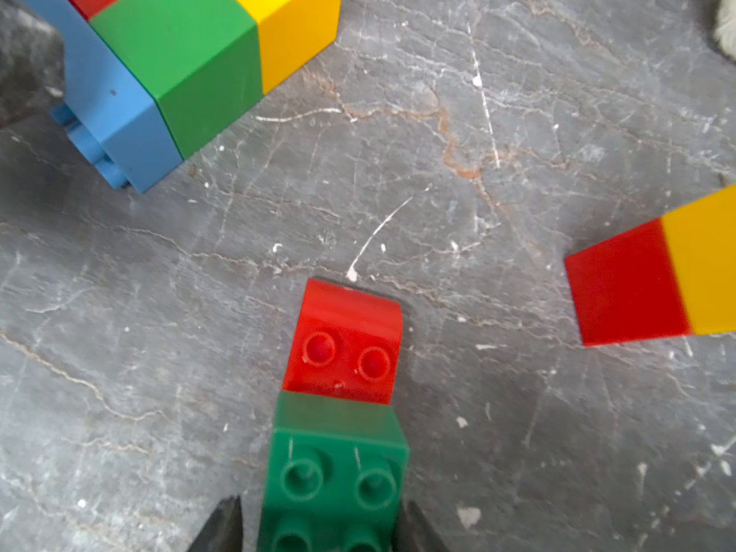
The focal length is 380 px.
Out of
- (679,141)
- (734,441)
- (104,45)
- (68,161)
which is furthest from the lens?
(679,141)

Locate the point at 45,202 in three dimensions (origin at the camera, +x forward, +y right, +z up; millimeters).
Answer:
(120, -111, 24)

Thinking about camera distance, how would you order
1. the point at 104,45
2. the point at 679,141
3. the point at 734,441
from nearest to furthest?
the point at 104,45
the point at 734,441
the point at 679,141

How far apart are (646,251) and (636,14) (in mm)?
126

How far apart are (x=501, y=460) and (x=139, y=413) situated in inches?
4.73

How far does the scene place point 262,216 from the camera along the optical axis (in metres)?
0.135

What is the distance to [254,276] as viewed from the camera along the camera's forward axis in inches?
5.08

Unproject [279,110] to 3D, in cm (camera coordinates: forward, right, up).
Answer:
(14.5, -3.5, 5.8)

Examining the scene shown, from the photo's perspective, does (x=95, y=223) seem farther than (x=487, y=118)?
No

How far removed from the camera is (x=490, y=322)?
0.143 meters

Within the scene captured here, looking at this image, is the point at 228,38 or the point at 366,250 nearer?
the point at 228,38

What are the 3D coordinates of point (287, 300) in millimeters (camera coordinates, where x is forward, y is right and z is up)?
(129, -29, -8)

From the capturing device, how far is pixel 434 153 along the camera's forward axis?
15.4cm

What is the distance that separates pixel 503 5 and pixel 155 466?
214mm

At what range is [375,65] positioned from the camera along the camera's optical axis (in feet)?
0.519

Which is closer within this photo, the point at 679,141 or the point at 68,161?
the point at 68,161

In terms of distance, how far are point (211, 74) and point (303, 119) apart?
3.9 cm

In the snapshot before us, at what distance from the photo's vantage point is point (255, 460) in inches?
4.54

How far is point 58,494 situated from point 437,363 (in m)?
0.126

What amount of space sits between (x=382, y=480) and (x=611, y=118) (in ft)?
0.547

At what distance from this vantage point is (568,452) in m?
0.138

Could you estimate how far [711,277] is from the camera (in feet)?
0.347

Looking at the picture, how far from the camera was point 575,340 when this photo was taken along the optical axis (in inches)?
5.84
